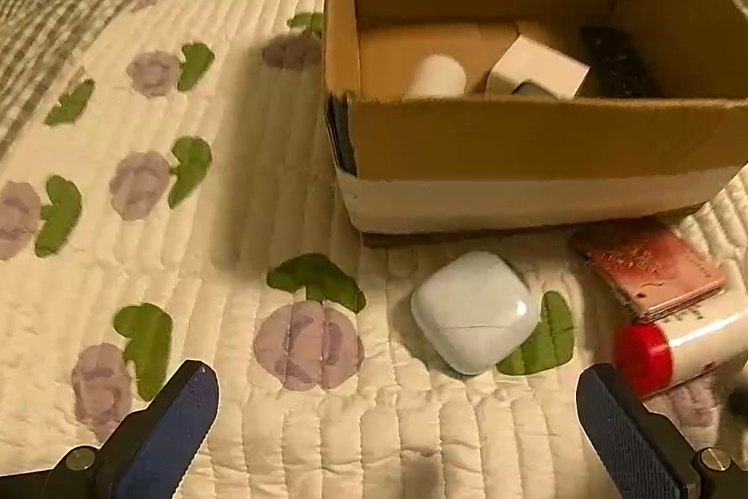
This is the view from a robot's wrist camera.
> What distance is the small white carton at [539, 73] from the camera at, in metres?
Approximately 0.241 meters
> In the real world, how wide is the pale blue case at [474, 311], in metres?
Approximately 0.050 meters
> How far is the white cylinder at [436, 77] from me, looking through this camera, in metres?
Approximately 0.234 meters
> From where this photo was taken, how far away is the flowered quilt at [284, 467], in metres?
Approximately 0.154 meters
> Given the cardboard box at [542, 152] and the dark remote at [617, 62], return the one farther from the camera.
The dark remote
